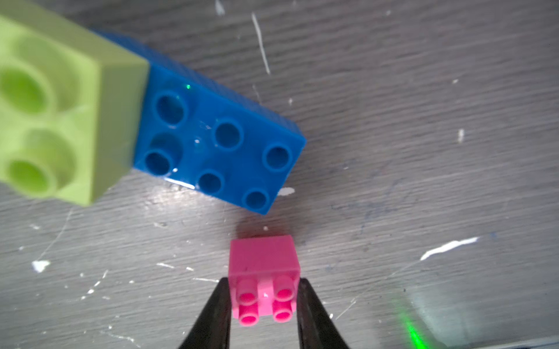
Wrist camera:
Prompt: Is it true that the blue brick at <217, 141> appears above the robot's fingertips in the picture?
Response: Yes

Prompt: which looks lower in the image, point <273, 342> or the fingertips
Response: Point <273, 342>

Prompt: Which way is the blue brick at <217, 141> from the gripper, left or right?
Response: Left

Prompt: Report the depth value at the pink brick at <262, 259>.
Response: 9 cm

